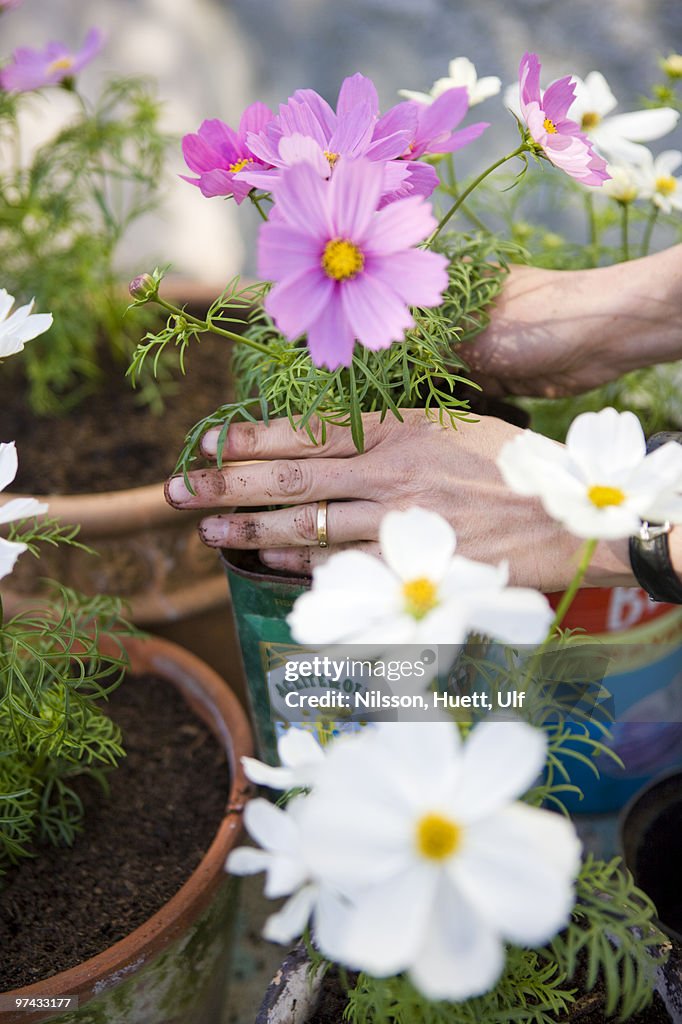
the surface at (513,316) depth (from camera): 0.679 m
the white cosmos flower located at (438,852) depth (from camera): 0.403 m
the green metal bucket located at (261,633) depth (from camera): 0.634 m
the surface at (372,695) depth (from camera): 0.593 m
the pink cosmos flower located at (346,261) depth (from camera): 0.470 m
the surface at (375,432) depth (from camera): 0.590 m
